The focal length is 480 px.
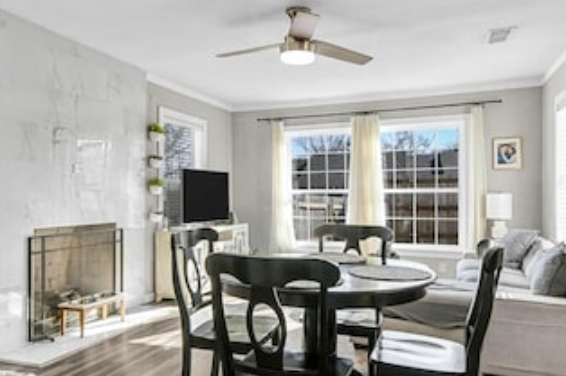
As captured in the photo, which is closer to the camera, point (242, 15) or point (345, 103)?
point (242, 15)

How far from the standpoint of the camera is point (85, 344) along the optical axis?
3.81 meters

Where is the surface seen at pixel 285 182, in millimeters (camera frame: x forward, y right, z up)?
(6955, 23, 72)

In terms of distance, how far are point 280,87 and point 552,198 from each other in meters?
3.34

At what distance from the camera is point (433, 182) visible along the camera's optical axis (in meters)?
6.37

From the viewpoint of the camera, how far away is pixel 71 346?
3.75 meters

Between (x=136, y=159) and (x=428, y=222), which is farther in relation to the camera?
(x=428, y=222)

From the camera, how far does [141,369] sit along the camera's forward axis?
129 inches

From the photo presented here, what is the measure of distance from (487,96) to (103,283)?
195 inches

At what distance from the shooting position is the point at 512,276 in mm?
4377

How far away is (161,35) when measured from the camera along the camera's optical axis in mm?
4134

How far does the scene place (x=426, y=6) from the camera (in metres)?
3.56

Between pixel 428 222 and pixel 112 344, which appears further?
pixel 428 222

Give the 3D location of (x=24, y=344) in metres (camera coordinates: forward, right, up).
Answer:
(3.71, -2.08, -1.26)

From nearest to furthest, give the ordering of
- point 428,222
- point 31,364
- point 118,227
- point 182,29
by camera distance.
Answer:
point 31,364 < point 182,29 < point 118,227 < point 428,222

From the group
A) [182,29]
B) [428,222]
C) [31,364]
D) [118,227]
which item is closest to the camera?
[31,364]

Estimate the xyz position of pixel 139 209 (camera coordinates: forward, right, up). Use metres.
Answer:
(5.18, -1.59, -0.24)

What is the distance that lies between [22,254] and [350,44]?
10.9ft

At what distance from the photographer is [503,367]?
123 inches

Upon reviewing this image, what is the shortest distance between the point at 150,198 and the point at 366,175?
2.84 m

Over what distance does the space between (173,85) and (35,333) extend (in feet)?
10.7

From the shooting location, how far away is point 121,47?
4.48m

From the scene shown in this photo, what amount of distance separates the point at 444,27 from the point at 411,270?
7.78 feet
